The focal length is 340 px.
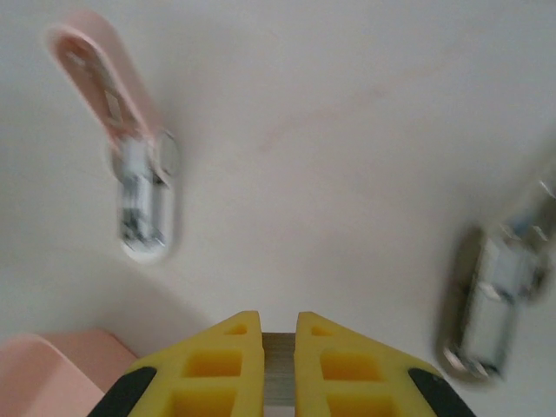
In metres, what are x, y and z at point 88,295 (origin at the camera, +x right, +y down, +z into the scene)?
(-0.100, 0.046, 0.180)

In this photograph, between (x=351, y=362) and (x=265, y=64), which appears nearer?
(x=351, y=362)

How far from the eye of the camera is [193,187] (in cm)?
18.0

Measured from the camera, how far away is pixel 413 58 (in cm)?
17.3

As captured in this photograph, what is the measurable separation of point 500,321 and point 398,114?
4.03 inches

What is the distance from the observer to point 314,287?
164 millimetres

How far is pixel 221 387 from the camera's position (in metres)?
0.058

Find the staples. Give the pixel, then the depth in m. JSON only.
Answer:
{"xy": [278, 372], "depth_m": 0.090}

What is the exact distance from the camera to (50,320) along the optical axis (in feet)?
0.595

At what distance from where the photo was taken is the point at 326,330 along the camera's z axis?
8.0 centimetres

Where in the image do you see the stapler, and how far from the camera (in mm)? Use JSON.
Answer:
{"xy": [130, 165], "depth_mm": 165}

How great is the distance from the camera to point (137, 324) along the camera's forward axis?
0.571ft

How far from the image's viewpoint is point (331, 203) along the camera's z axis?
16.8 cm

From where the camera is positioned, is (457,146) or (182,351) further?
(457,146)

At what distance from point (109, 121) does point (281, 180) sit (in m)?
0.085

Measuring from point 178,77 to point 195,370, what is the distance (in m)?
0.166

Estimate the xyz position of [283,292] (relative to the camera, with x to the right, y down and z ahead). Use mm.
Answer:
(4, 41, 165)

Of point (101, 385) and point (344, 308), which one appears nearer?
point (101, 385)

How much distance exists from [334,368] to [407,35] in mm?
170
